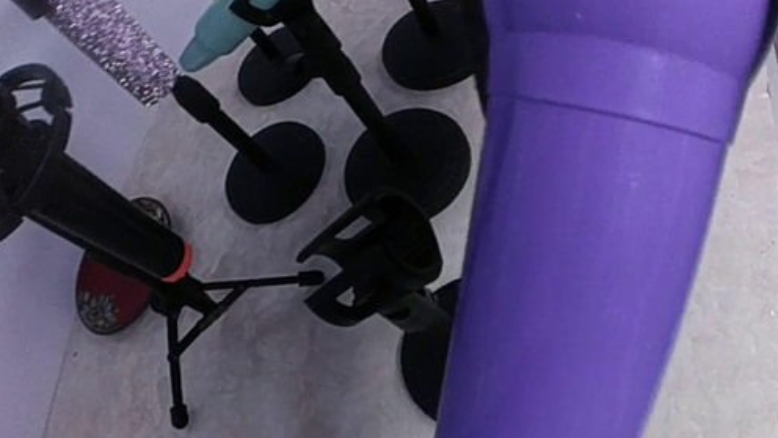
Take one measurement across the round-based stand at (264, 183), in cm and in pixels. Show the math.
Actual size: about 10.7 cm
Edge pixels: (236, 212), (314, 133)
Apparent size = sqrt((314 - 236)^2 + (212 - 133)^2) = 111 px
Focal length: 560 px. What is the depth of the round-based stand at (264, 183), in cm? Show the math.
Depth = focal length * actual size / apparent size = 560 * 10.7 / 111 = 54.0 cm
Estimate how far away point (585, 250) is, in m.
0.067
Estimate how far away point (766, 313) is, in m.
0.332
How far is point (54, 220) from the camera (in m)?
0.246
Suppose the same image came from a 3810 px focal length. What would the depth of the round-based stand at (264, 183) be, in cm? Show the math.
Depth = focal length * actual size / apparent size = 3810 * 10.7 / 111 = 367.3 cm
